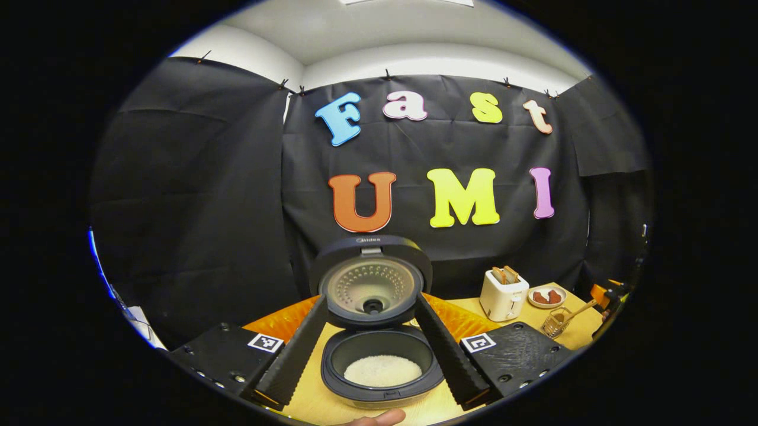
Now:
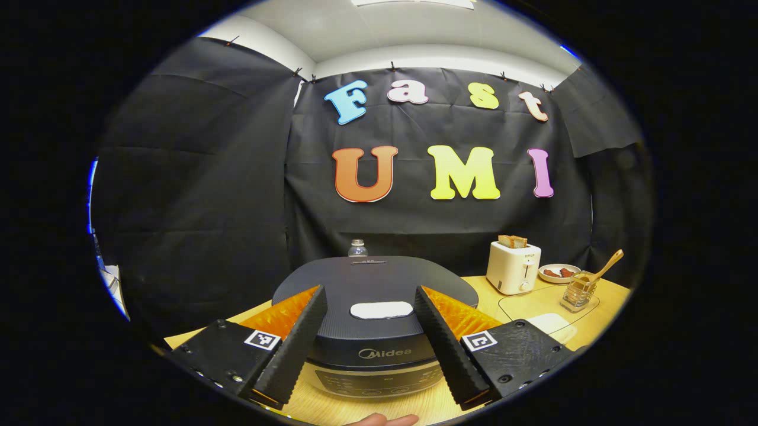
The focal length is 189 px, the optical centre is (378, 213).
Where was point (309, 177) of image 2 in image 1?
[307, 206]
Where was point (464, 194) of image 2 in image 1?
[464, 220]
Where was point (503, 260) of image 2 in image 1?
[493, 293]
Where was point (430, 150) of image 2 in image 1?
[429, 175]
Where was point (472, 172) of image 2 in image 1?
[473, 197]
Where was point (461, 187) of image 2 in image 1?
[460, 214]
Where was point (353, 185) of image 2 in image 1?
[352, 215]
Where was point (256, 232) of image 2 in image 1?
[262, 265]
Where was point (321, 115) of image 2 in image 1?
[314, 135]
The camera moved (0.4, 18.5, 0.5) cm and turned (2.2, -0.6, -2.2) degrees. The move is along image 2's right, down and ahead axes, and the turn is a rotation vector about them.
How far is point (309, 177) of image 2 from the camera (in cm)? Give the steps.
Same point in image 1: (307, 206)
Lens distortion: too large to triangulate
Depth: about 88.0 cm
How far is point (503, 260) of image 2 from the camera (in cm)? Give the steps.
Same point in image 1: (493, 293)
Lens distortion: too large to triangulate
Depth: about 47.7 cm
